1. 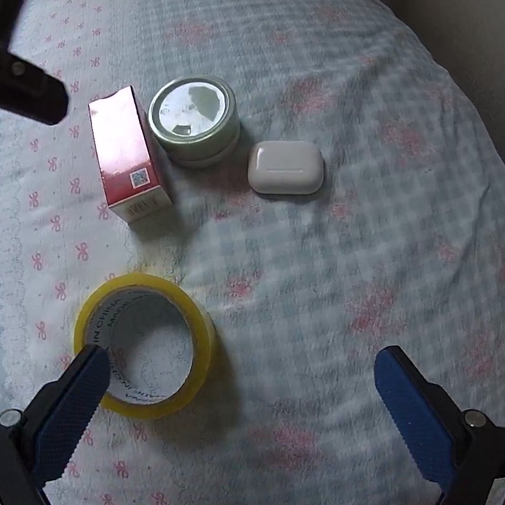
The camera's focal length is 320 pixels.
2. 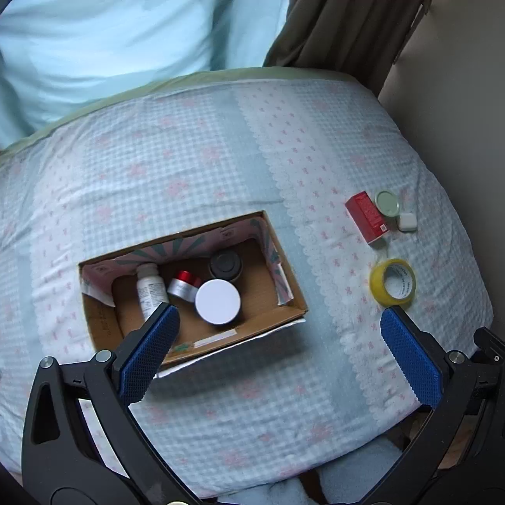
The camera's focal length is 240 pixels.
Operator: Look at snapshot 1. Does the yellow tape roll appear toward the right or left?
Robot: left
